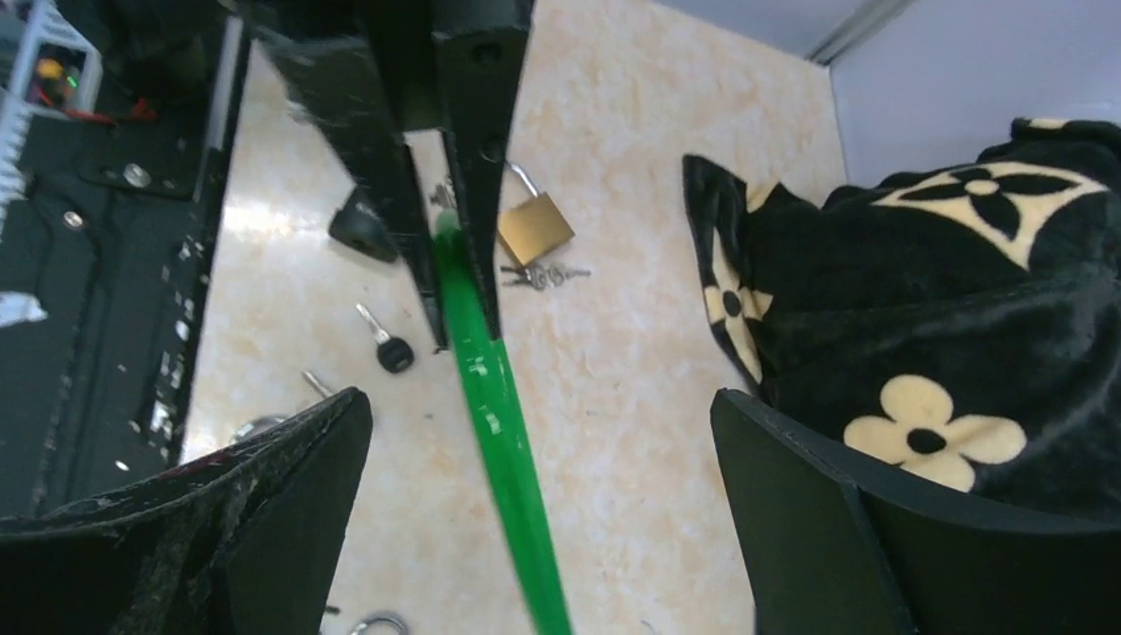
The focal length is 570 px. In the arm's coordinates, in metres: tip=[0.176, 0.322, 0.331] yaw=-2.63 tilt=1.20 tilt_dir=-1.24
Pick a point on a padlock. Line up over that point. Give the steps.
Padlock: pixel (534, 230)
Where the gripper would land: (503, 414)
Offset right in the image ≈ 0.123 m
Offset up in the image ≈ 0.205 m
Image right, in the arm's axes = (cos(yaw), sin(yaw)) = (cos(-2.63), sin(-2.63)) = (-0.872, -0.490)
Image up, in the arm's axes = (-sin(yaw), cos(yaw)) = (0.490, -0.872)
Move = offset right × image right + offset up × image up = 0.123 × (-0.872, -0.490) + 0.205 × (0.490, -0.872) = (-0.007, -0.239) m
Goal = tip + move = (0.176, 0.322) + (-0.007, -0.239) = (0.169, 0.083) m
Distance to move = √((-0.007)² + (-0.239)²) = 0.239 m
Already lined up (within 0.02 m)? 0.239 ≥ 0.02, so no
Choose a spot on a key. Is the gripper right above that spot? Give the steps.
Key: pixel (394, 351)
Where the gripper would land: (503, 414)
Offset right in the image ≈ 0.013 m (measured in the arm's xy plane; from this camera angle, the point appears left of the landing spot)
Offset up in the image ≈ 0.084 m
Image right, in the arm's axes = (cos(yaw), sin(yaw)) = (cos(-2.63), sin(-2.63)) = (-0.872, -0.490)
Image up, in the arm's axes = (-sin(yaw), cos(yaw)) = (0.490, -0.872)
Move = offset right × image right + offset up × image up = 0.013 × (-0.872, -0.490) + 0.084 × (0.490, -0.872) = (0.030, -0.080) m
Goal = tip + move = (0.176, 0.322) + (0.030, -0.080) = (0.206, 0.242) m
Distance to move = √(0.030² + (-0.080)²) = 0.085 m
Lined up (within 0.02 m)? 0.085 ≥ 0.02, so no
